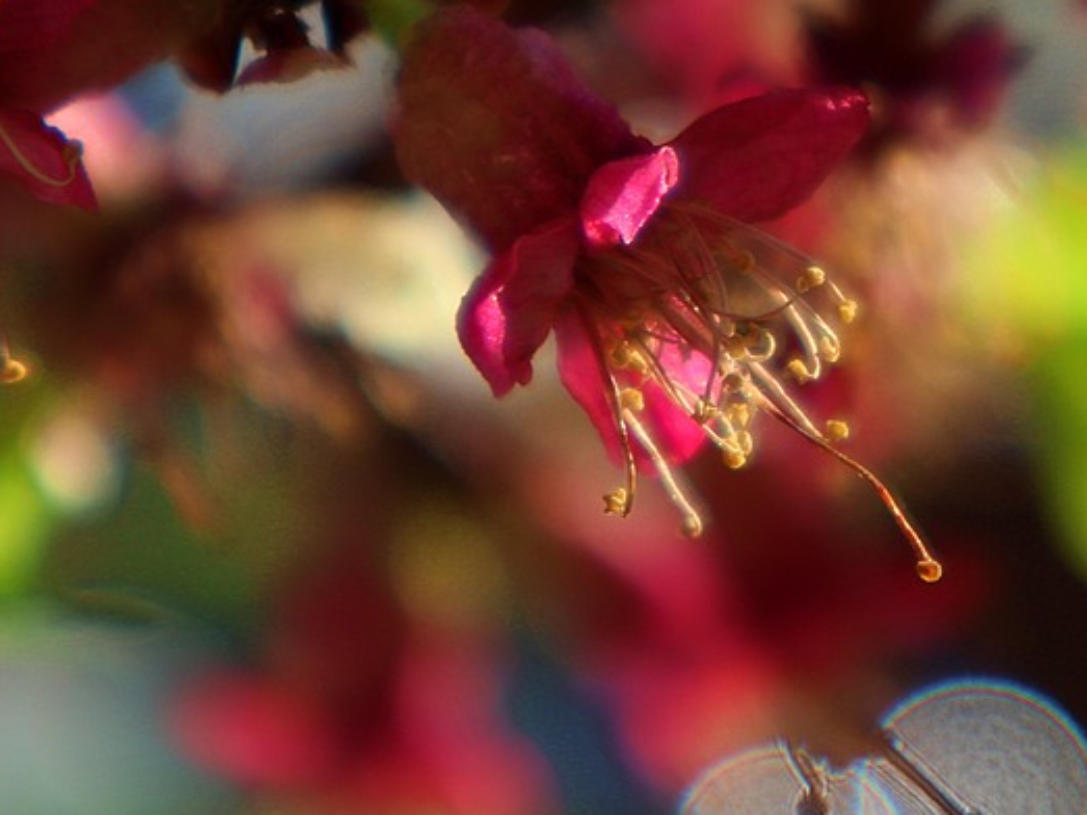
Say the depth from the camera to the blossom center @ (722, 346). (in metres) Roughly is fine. 0.10m
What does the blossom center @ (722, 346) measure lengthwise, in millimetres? 15mm
